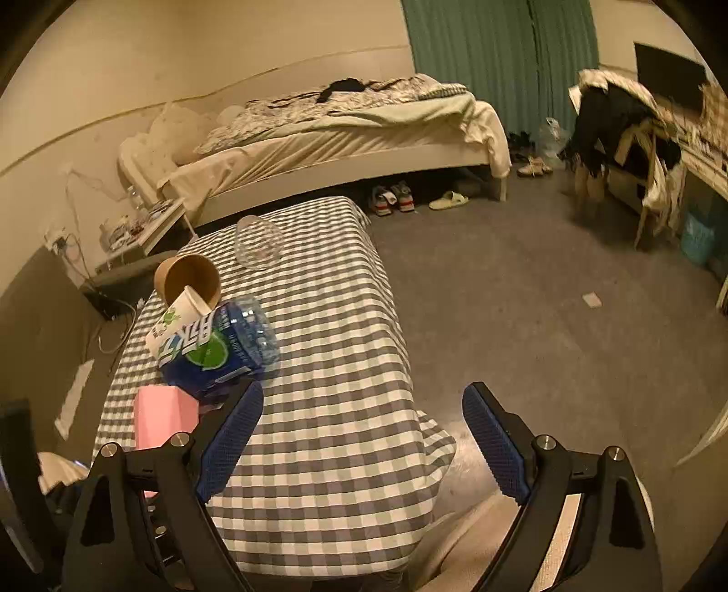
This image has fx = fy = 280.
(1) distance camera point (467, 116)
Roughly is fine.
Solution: 112 centimeters
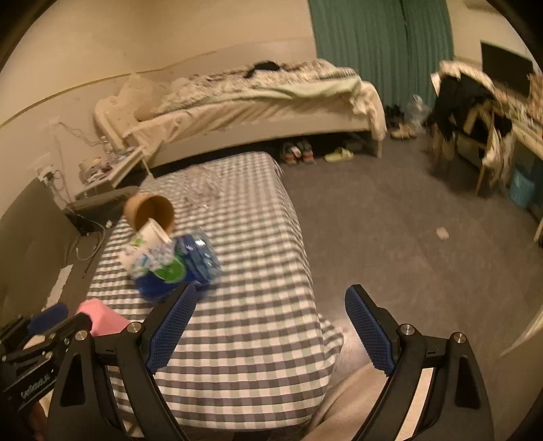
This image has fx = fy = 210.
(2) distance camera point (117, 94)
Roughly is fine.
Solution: 121 centimeters
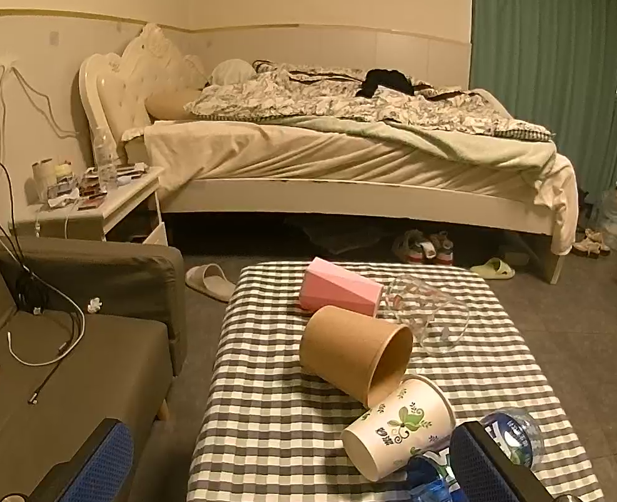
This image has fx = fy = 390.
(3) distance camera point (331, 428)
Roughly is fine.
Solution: 33 centimeters
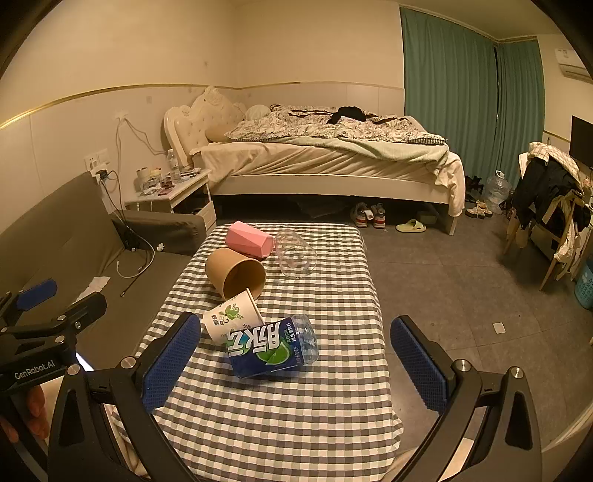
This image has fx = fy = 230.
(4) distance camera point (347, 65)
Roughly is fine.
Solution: 203 centimeters
